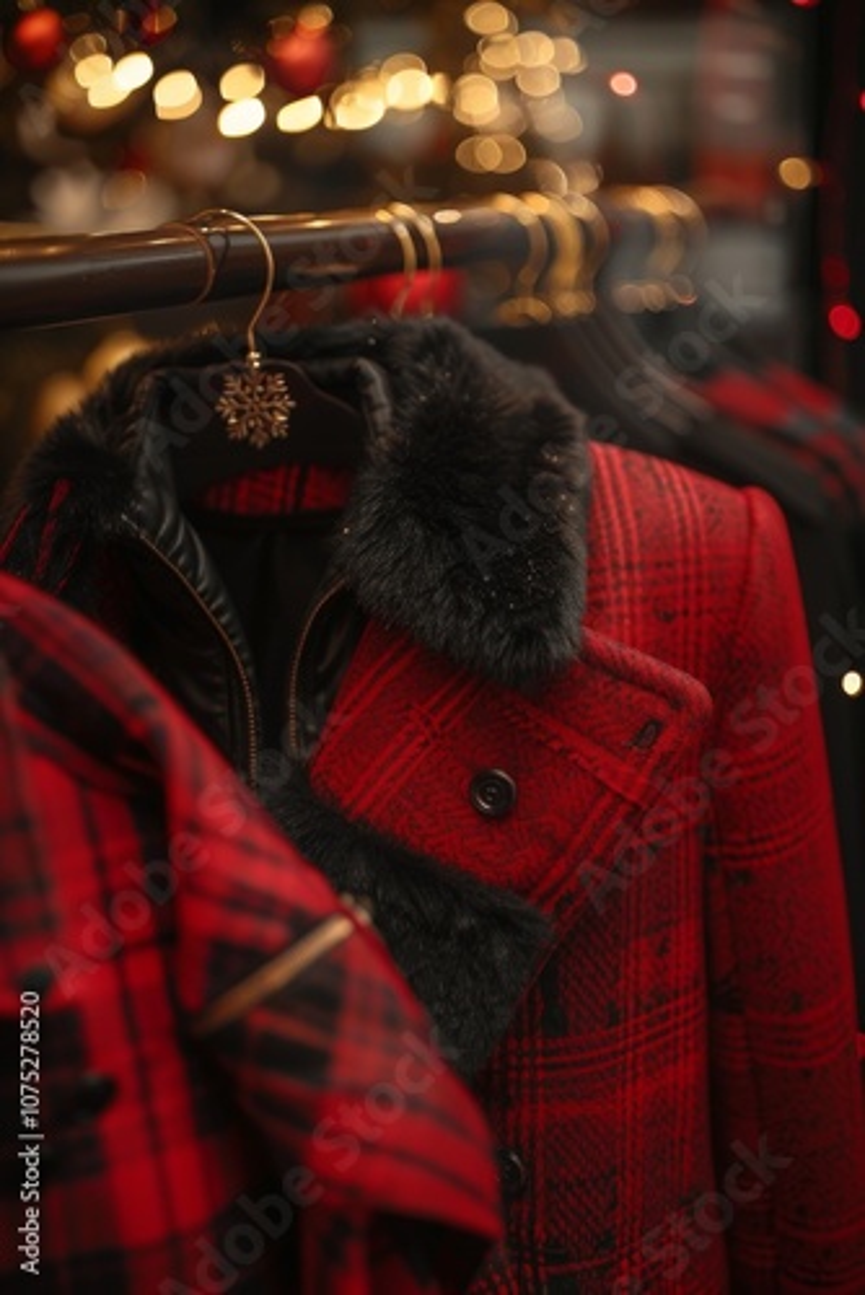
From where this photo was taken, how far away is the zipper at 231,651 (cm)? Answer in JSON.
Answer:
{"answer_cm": 102.1}
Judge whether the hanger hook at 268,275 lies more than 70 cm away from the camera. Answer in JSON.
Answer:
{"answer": true}
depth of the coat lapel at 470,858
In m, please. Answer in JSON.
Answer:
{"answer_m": 0.943}
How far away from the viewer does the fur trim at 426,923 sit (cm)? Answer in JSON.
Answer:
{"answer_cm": 92.2}
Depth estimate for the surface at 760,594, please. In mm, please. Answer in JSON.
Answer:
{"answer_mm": 1014}
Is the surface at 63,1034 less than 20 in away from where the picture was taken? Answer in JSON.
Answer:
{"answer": false}
